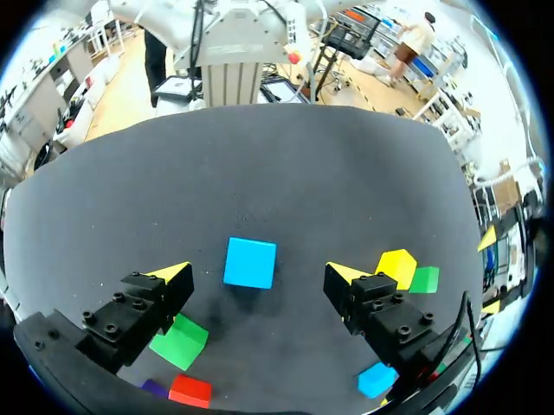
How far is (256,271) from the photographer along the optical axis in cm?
10.6

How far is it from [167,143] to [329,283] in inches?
7.27

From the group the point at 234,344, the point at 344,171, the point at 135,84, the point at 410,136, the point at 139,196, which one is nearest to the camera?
the point at 234,344

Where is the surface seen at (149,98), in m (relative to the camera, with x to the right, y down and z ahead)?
(-0.915, -0.818, 1.059)

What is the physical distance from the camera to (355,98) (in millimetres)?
1523

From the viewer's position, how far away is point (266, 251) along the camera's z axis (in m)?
0.110

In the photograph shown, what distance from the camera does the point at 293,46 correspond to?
0.296 metres

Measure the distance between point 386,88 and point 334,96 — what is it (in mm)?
1369

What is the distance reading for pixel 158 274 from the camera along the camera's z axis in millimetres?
78

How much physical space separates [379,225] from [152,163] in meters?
0.238

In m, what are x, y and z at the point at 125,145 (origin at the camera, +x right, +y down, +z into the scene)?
(-0.154, -0.062, 0.152)

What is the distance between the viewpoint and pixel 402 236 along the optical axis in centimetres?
16.7

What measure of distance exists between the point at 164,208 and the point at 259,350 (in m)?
0.143

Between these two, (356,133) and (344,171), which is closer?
(344,171)

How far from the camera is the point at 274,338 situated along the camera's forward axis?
4.60 inches

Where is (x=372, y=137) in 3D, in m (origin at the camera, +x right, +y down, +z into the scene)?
(0.148, -0.088, 0.210)

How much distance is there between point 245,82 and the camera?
1.368ft

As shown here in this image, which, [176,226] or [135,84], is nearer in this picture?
[176,226]

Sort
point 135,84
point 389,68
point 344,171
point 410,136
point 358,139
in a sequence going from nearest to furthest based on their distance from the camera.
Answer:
point 344,171
point 358,139
point 410,136
point 135,84
point 389,68

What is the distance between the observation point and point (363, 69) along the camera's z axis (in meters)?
1.936

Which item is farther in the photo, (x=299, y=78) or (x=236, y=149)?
(x=299, y=78)

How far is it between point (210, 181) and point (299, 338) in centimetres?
15.5

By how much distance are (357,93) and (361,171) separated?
201.2 centimetres
